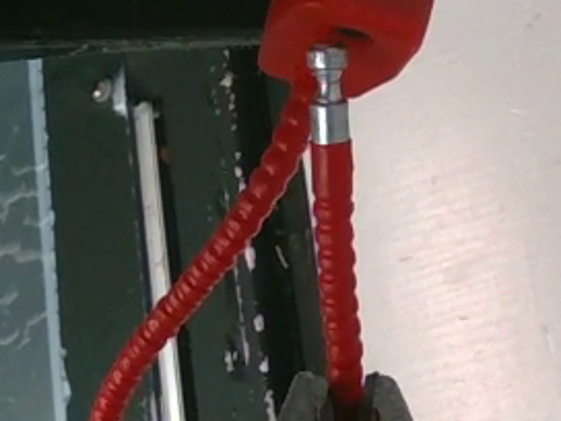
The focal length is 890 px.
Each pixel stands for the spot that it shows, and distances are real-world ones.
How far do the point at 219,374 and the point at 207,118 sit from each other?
11.7 cm

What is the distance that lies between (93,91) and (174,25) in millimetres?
335

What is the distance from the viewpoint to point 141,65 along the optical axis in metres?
0.45

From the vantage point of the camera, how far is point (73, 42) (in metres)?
0.13

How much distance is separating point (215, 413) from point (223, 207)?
9.1 cm

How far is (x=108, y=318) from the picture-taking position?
0.43 m

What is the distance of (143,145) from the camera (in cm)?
43.5

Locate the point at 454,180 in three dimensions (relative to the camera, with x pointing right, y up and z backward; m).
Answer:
(0.067, 0.011, -0.339)

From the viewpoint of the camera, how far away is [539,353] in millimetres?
305

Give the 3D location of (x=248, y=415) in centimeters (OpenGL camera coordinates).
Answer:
(-1.3, -8.7, -37.2)

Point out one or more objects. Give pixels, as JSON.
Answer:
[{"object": "red cable", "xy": [339, 273]}]

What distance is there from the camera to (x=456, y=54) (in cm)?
34.9

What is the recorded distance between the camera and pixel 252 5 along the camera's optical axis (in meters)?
0.14

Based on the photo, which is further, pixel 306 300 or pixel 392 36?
pixel 306 300

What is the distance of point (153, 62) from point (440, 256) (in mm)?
185

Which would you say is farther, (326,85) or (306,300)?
(306,300)

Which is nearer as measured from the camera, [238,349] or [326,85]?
[326,85]

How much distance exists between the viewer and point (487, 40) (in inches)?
13.47
